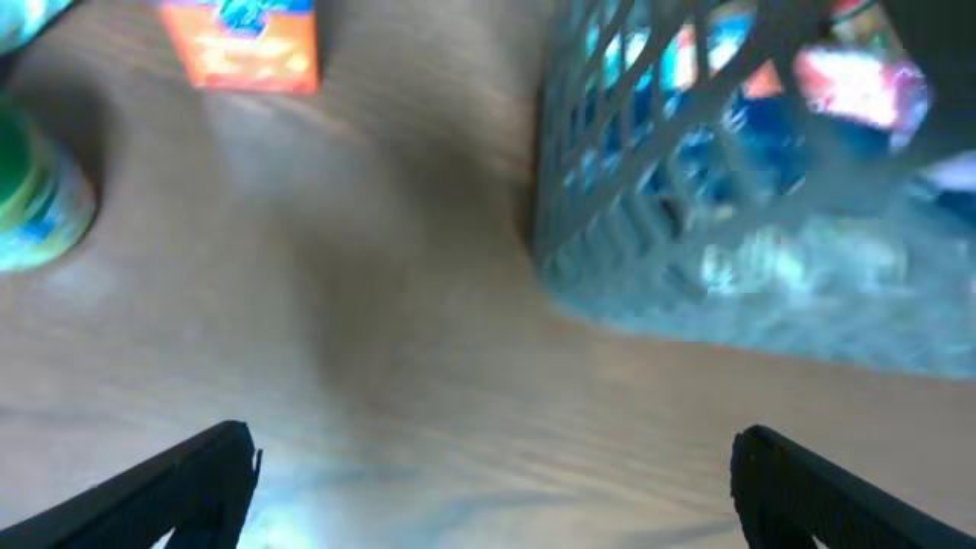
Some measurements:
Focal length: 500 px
> Along the gripper's pointing direction, would the green-lidded jar lie beyond a 10 inches advance? True or false?
False
> Work out how far the orange Redoxon box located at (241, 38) is from the camera's viewpoint. Reply in plain English.
The depth of the orange Redoxon box is 9.9 inches.
> Tell me the sideways distance I'd have to cover to line up with the green-lidded jar. Reply in plain English.
Measured sideways from the fingers, the position of the green-lidded jar is 7.6 inches left.
> Left of the end effector or right of it, where's the orange Redoxon box? Reply in plain English.
Aligning the TCP with the orange Redoxon box requires a shift to the left.
